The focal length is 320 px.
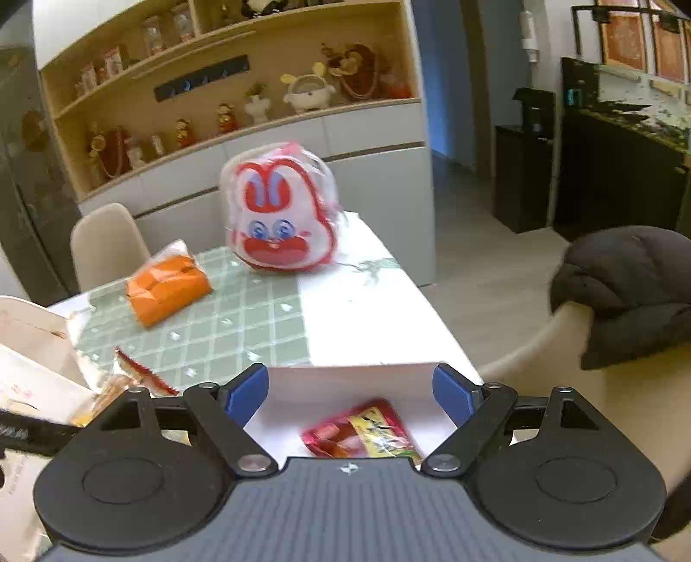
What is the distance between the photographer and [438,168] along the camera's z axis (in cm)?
324.8

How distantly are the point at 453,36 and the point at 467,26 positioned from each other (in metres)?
0.203

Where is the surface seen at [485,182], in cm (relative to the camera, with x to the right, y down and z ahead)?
(130.6, -105.7, 280.4)

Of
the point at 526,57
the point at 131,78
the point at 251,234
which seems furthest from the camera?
the point at 526,57

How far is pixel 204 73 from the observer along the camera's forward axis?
1.182 metres

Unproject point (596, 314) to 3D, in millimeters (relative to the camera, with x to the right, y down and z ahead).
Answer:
(402, 37, 414)

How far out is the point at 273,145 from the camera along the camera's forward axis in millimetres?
1208

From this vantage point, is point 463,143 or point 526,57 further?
point 463,143

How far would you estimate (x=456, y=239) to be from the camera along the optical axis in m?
2.068

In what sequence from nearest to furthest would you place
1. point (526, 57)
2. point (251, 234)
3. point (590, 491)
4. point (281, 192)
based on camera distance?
point (590, 491) < point (281, 192) < point (251, 234) < point (526, 57)

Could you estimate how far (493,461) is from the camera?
2.11 inches

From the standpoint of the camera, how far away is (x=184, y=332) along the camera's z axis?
19.35 inches

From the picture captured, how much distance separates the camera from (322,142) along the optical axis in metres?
1.248

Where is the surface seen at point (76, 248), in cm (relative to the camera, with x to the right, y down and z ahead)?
(-126.6, -19.8, 108.0)

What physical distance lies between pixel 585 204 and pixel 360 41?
1.655 meters

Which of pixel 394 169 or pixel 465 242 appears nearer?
pixel 394 169

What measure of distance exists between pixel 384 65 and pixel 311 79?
0.363m

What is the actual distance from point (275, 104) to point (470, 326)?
142.1cm

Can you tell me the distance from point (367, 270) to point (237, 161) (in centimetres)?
90.4

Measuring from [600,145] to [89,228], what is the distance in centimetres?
271.6

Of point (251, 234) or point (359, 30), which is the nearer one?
point (251, 234)

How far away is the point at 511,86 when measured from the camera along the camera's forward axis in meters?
2.001

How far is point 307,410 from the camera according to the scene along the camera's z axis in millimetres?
336
